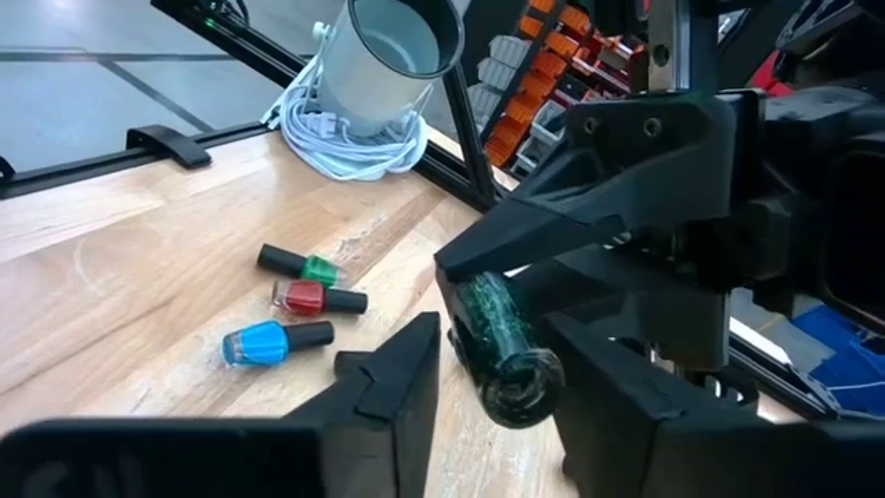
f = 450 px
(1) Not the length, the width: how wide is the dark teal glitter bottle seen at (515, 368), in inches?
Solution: About 0.6 inches.
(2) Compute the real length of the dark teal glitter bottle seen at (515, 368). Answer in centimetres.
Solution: 3.5 centimetres end to end.
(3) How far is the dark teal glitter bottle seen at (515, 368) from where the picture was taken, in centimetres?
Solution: 8.5 centimetres, roughly.
